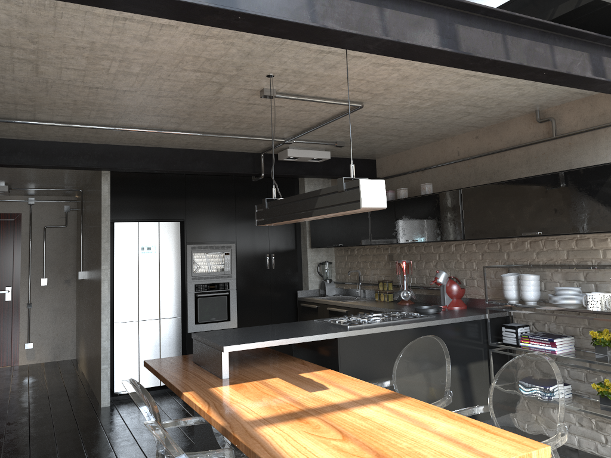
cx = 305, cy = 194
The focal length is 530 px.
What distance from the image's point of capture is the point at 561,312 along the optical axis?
385 centimetres

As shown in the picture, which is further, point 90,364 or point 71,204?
point 71,204

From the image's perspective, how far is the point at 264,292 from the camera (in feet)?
21.0

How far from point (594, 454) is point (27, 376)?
21.3 ft

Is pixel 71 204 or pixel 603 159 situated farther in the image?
pixel 71 204

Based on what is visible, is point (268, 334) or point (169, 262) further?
point (169, 262)

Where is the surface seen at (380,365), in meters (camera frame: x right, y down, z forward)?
(0.52, 1.18, 3.64)

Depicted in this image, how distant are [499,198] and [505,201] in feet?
0.21

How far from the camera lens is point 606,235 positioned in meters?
3.58

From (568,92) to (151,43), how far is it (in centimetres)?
274

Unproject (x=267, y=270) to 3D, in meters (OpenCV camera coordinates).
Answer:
(-0.46, 0.93, 6.44)

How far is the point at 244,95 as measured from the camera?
11.1ft

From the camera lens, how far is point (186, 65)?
9.23 ft

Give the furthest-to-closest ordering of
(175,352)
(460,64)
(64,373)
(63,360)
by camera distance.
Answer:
(63,360) → (64,373) → (175,352) → (460,64)

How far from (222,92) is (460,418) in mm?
2239

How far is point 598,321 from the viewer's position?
3601 millimetres

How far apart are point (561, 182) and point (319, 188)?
11.9 ft

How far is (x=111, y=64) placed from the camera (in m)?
2.75

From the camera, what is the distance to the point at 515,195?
378cm

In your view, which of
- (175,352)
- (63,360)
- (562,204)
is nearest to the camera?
(562,204)

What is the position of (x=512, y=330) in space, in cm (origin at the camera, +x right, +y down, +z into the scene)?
(155, 102, 396)

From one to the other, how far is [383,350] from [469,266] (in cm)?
144

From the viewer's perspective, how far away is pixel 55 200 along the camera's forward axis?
26.7 ft
